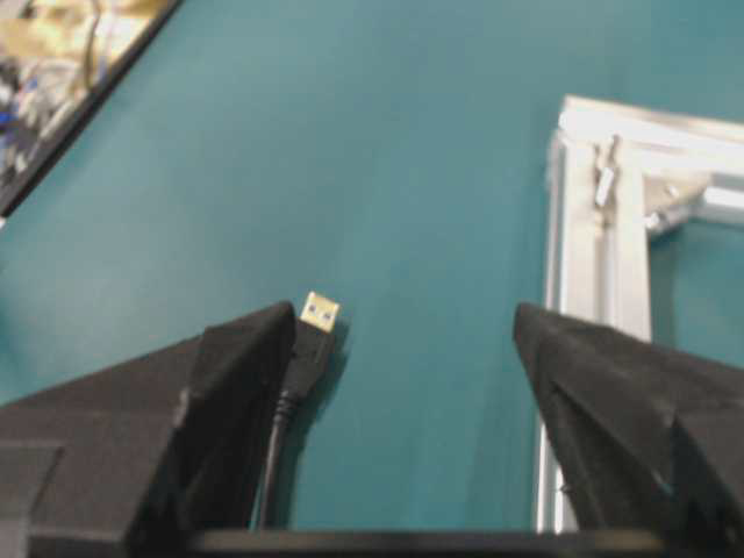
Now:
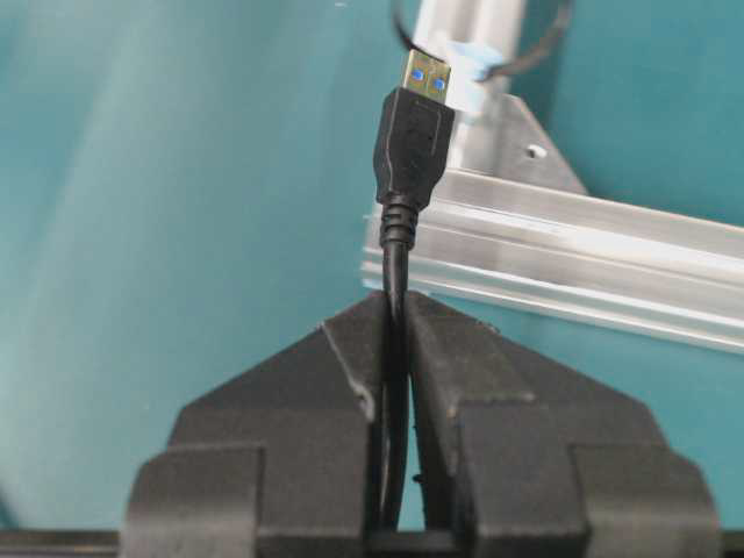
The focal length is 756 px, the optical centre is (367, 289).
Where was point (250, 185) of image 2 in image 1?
out of view
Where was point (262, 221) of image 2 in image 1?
out of view
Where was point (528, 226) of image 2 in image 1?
out of view
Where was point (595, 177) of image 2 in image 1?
out of view
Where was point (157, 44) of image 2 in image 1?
out of view
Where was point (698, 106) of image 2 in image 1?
out of view
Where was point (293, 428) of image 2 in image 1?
on the gripper
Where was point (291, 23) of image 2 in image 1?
out of view
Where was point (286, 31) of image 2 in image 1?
out of view
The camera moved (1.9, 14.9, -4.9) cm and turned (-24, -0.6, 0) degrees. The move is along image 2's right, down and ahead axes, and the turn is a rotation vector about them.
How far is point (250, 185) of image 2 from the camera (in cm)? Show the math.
Match in image 1: out of view, so can't triangulate
Estimated depth ~ 24.7 cm
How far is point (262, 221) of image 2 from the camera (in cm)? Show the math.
Match in image 1: out of view, so can't triangulate
Estimated depth ~ 24.4 cm
